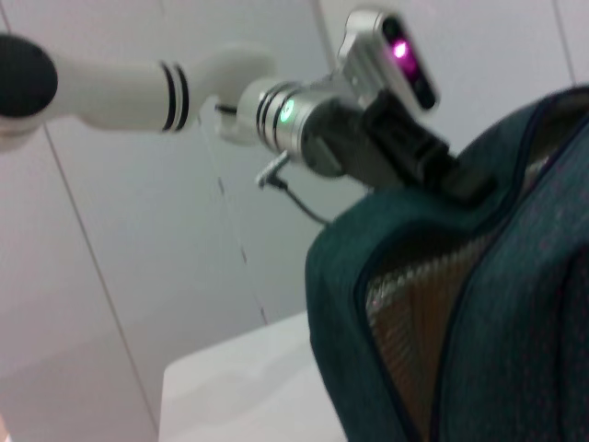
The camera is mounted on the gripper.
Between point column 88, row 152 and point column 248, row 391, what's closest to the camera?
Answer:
Point column 248, row 391
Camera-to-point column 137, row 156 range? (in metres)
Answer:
Around 1.37 meters
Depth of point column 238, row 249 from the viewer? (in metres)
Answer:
Around 1.40 meters
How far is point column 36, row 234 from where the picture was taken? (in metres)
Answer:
Around 1.36 meters
